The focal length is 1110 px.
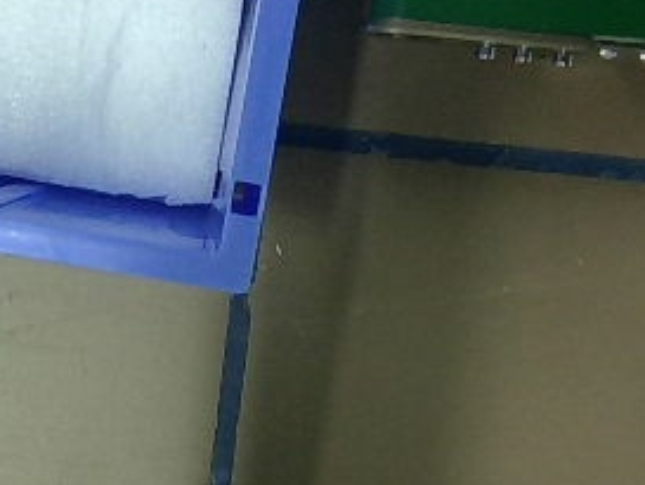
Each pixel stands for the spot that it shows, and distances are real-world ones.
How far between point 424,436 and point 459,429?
0.053 ft

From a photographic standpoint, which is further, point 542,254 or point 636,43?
point 542,254

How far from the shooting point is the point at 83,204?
41.5cm

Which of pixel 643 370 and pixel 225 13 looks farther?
pixel 643 370

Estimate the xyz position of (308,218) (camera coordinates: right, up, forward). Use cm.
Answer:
(-0.7, 1.0, 48.3)

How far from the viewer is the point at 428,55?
478mm

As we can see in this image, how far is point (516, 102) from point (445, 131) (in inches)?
1.25

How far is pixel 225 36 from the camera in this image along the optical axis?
43.5 centimetres

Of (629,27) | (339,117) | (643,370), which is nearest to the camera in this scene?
(629,27)

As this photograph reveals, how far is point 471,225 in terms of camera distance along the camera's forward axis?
49.1 cm

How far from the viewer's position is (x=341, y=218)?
48.4 cm

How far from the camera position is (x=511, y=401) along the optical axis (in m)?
0.51

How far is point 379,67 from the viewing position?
1.562ft

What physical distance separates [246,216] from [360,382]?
0.17 m

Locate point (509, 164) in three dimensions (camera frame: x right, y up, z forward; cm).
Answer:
(7.9, 3.3, 49.0)

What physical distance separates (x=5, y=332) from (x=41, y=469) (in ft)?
0.21

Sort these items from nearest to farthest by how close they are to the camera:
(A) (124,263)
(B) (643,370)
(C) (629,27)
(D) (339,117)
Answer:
(A) (124,263) → (C) (629,27) → (D) (339,117) → (B) (643,370)

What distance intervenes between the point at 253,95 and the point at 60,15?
0.12m

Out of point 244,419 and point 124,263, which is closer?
point 124,263

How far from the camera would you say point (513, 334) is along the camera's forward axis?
0.50 meters

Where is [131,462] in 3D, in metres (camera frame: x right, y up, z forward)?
(-0.086, -0.099, 0.488)

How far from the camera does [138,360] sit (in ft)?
1.58

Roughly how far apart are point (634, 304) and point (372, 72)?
15.7 cm
